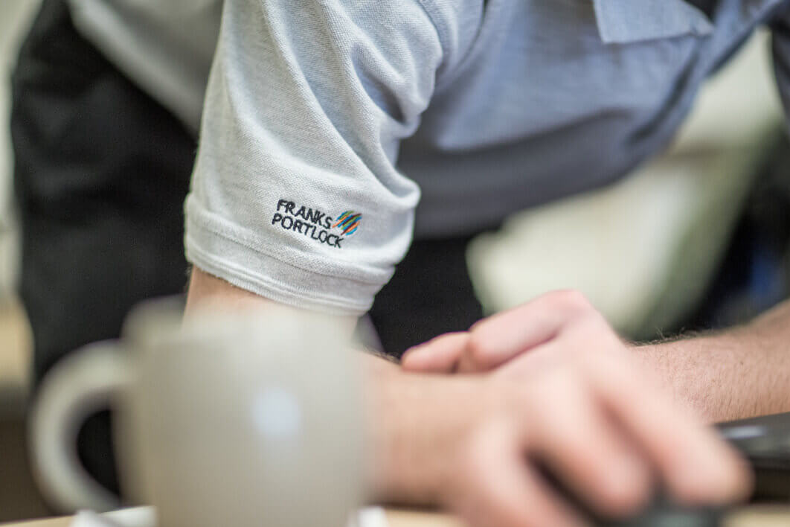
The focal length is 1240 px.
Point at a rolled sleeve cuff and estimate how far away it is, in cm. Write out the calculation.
Location: (276, 268)
Edges: (184, 235), (370, 303)
Apparent size = √((370 − 184)² + (303 − 235)²) = 198 px
Physical size ≈ 13.8 cm
Distance = focal length × physical size / apparent size = 1240 × 13.8 / 198 = 86.4 cm
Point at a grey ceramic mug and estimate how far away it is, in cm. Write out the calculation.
Location: (216, 438)
Edges: (42, 385), (361, 481)
Apparent size = √((361 − 42)² + (481 − 385)²) = 333 px
Physical size ≈ 12.8 cm
Distance = focal length × physical size / apparent size = 1240 × 12.8 / 333 = 47.7 cm
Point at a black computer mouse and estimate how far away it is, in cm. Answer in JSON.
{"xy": [649, 522], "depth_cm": 49.0}
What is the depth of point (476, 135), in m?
1.169
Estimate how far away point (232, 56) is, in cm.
86.1
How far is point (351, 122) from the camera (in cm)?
86.6
